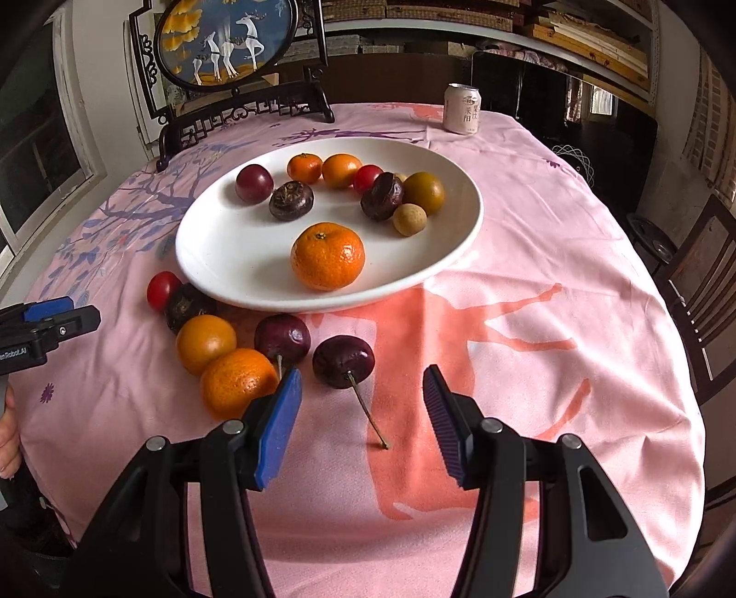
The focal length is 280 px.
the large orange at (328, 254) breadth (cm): 4
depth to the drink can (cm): 39
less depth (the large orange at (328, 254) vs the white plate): large orange
